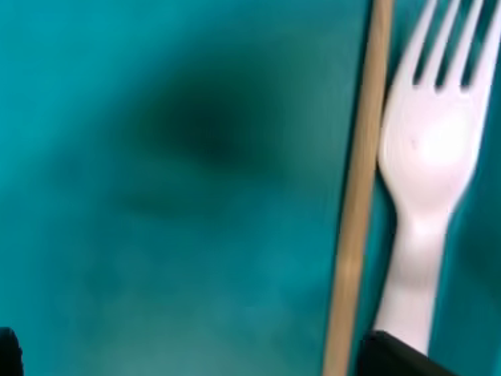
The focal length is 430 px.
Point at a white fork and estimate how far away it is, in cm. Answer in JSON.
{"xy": [427, 157], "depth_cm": 11.3}
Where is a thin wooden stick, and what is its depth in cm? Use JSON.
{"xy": [360, 197], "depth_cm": 12.2}
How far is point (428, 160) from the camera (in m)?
0.114
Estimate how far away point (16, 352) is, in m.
0.094
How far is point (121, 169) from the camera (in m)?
0.135
